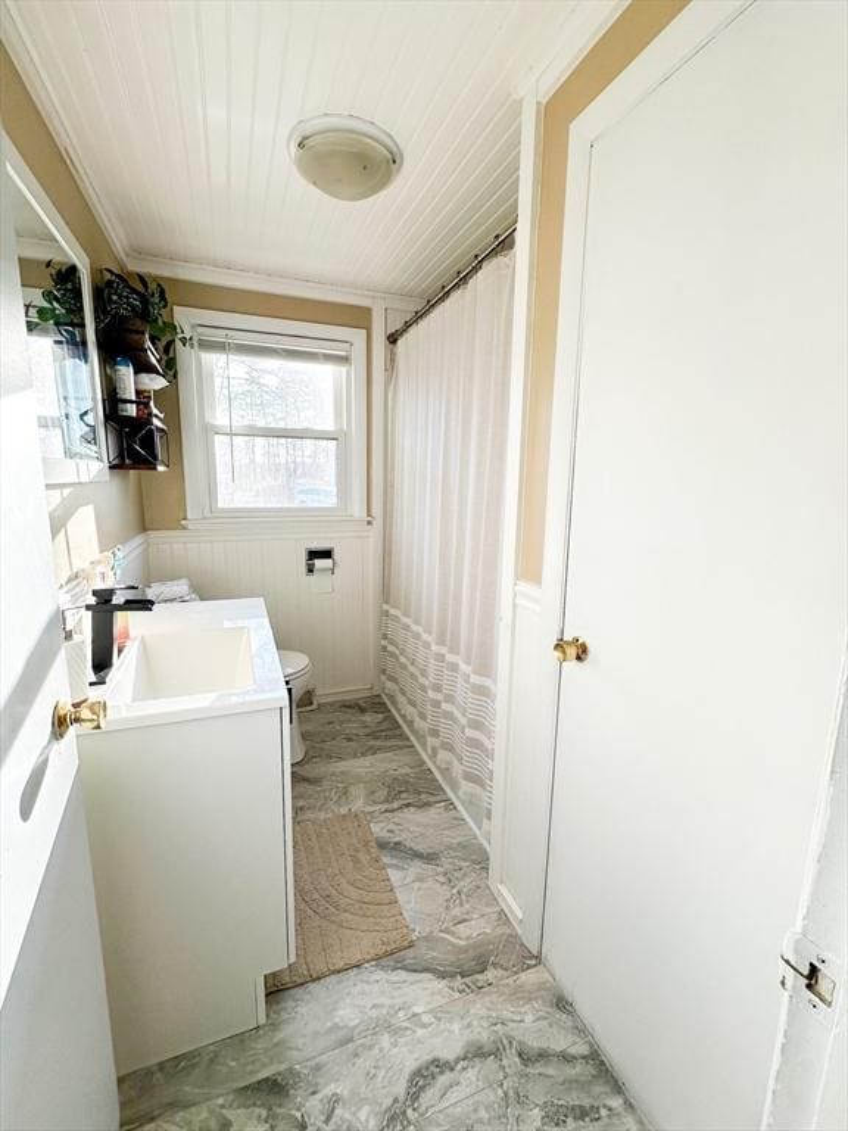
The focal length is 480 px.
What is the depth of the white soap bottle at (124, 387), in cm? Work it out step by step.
Edges: (122, 358), (128, 417)
Real span ~ 21.9 cm
Span in pixels = sqrt((128 - 122)**2 + (417 - 358)**2) = 59 px
Depth = focal length * real span / span in pixels = 480 * 21.9 / 59 = 178.2 cm
